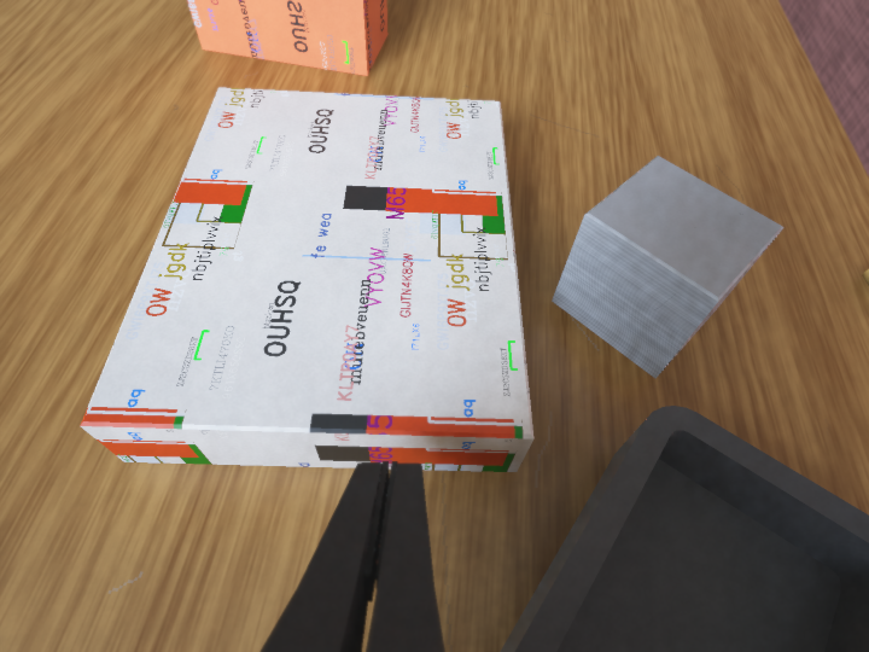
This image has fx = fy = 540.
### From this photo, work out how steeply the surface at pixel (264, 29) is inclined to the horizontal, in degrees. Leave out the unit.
90

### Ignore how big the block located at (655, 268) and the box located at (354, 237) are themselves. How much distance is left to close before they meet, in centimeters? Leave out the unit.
1.6

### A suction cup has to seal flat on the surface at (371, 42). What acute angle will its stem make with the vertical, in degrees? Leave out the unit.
90

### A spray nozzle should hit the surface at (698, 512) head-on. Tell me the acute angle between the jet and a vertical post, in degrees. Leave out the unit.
0

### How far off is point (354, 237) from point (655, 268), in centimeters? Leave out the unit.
8.3

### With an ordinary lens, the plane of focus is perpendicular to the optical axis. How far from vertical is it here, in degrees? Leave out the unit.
56

